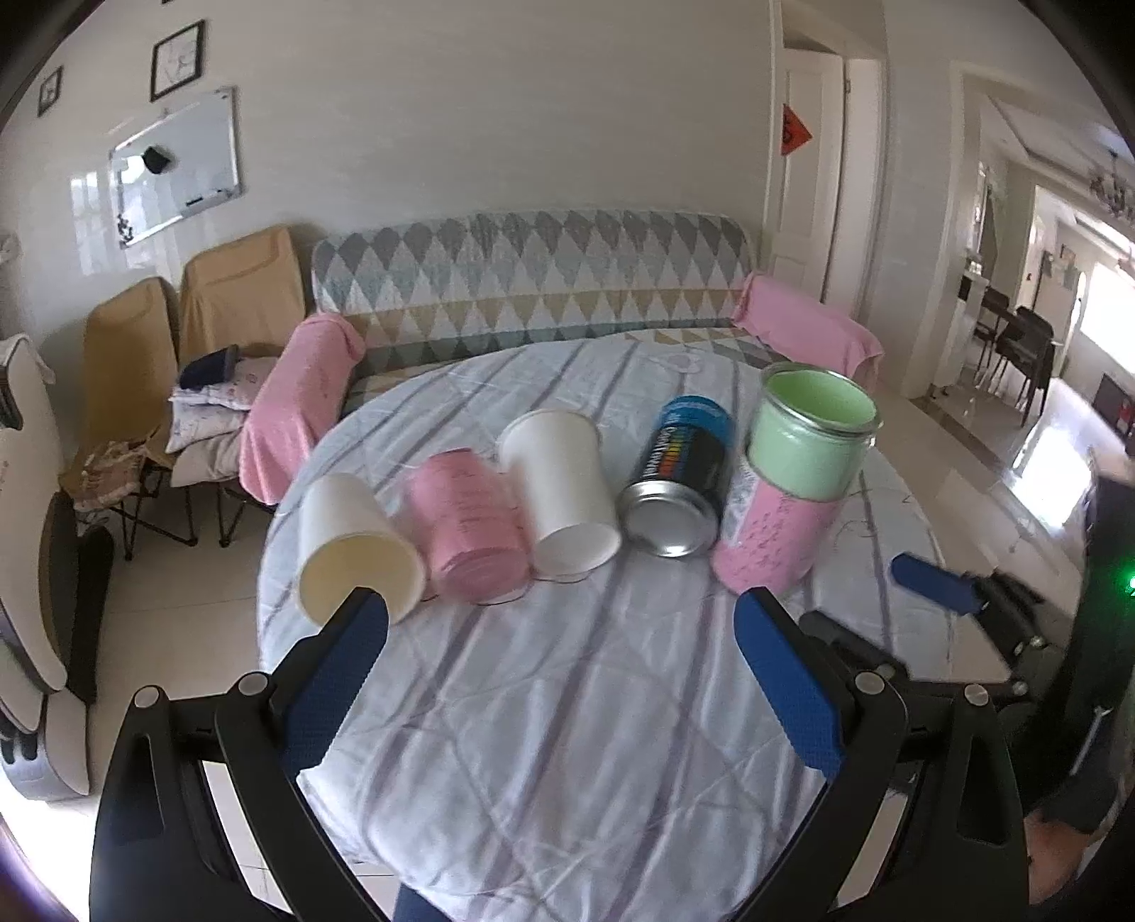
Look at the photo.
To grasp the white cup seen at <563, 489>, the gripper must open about 0.056 m.
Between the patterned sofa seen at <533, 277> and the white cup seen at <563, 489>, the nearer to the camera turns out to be the white cup.
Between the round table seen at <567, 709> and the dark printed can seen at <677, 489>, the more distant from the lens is the dark printed can.
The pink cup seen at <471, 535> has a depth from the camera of 0.222 m.
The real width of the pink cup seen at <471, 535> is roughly 0.053 m.
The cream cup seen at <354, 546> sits 0.203 m from the camera.
